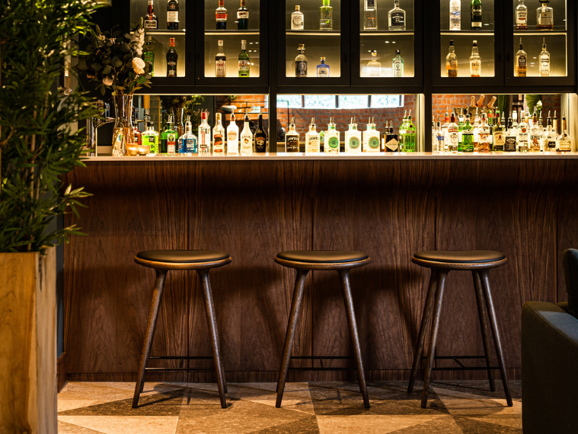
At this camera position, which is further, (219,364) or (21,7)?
(219,364)

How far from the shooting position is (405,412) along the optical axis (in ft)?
7.83

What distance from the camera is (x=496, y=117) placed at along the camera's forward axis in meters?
4.33

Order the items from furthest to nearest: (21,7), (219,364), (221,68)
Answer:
1. (221,68)
2. (219,364)
3. (21,7)

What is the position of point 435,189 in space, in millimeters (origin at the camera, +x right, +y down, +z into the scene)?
(675, -126, 2687)

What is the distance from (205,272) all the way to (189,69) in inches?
85.3

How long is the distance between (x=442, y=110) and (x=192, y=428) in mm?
3091

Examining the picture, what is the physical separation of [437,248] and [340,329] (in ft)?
1.96

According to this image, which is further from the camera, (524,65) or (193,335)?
(524,65)

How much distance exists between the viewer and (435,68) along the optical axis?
4102 millimetres

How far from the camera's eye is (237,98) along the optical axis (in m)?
4.37

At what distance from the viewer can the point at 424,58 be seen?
411 centimetres

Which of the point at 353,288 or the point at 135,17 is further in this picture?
the point at 135,17

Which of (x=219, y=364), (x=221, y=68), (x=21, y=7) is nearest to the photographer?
(x=21, y=7)

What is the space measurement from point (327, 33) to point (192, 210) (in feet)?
6.70

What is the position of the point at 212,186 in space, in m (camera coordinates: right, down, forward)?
(-0.35, -0.14, 2.64)

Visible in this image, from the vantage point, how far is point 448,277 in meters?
2.78

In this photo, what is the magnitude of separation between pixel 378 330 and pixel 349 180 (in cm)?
73

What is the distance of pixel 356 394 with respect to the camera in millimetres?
2594

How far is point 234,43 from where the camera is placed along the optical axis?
4.21m

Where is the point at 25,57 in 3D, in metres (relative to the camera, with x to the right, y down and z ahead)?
(-0.59, -0.35, 1.31)

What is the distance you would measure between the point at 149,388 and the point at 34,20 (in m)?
1.83

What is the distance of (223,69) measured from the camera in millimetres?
4142
